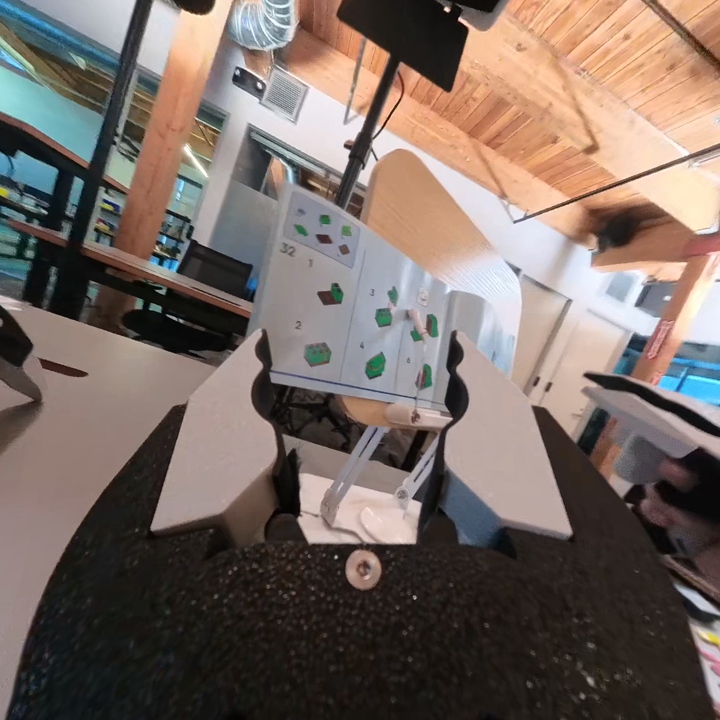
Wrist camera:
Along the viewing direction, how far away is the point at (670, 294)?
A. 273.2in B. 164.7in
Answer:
B
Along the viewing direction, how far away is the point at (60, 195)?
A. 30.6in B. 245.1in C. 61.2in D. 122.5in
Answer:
C
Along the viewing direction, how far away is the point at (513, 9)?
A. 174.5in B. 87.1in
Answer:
B
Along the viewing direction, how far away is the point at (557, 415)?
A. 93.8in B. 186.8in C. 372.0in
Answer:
B
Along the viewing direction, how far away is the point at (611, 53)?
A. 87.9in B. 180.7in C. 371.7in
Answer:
A
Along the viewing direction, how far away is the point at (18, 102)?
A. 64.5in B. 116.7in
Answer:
B
